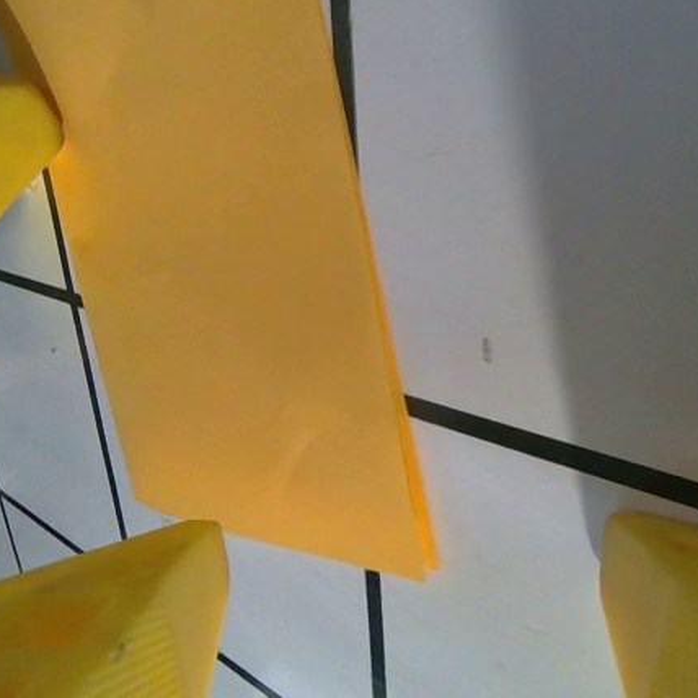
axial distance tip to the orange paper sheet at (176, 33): 0.057 m
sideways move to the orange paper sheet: left by 0.042 m
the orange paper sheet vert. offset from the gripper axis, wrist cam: up by 0.066 m
